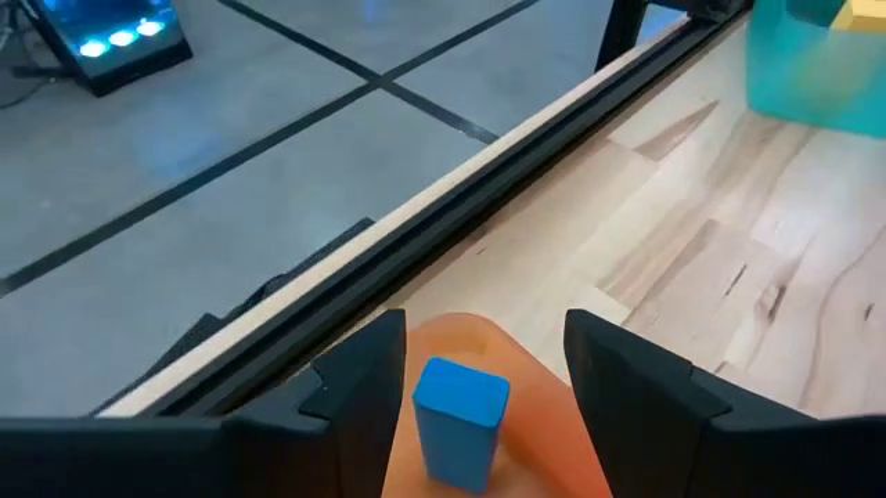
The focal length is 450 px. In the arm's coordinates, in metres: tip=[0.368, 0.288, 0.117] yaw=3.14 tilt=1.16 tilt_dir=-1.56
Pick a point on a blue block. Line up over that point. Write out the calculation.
Blue block: pixel (461, 414)
Where the gripper would land: (486, 381)
Gap right in the picture: about -0.007 m
Gap up in the picture: about -0.008 m
Picture right, in the arm's axes = (cos(yaw), sin(yaw)) = (cos(3.14), sin(3.14)) = (-1.000, 0.002)
Picture up, in the arm's axes = (-sin(yaw), cos(yaw)) = (-0.002, -1.000)
Move = gap right * picture right + gap up * picture up = -0.007 * (-1.000, 0.002) + (-0.008) * (-0.002, -1.000) = (0.007, 0.008) m
New position = tip + move = (0.368, 0.288) + (0.007, 0.008) = (0.375, 0.296) m
Length of the move = sqrt(0.007^2 + 0.008^2) = 0.011 m
Lined up to begin with (within 0.02 m)? 0.011 < 0.02, so yes
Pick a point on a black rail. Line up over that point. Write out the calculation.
Black rail: pixel (457, 208)
Where the gripper would land: (486, 381)
Gap right in the picture: about -0.006 m
Gap up in the picture: about 0.138 m
Picture right, in the arm's axes = (cos(yaw), sin(yaw)) = (cos(3.14), sin(3.14)) = (-1.000, 0.002)
Picture up, in the arm's axes = (-sin(yaw), cos(yaw)) = (-0.002, -1.000)
Move = gap right * picture right + gap up * picture up = -0.006 * (-1.000, 0.002) + 0.138 * (-0.002, -1.000) = (0.006, -0.138) m
New position = tip + move = (0.368, 0.288) + (0.006, -0.138) = (0.374, 0.150) m
Length of the move = sqrt(0.006^2 + (-0.138)^2) = 0.138 m
Lined up to begin with (within 0.02 m)? 0.138 >= 0.02, so no
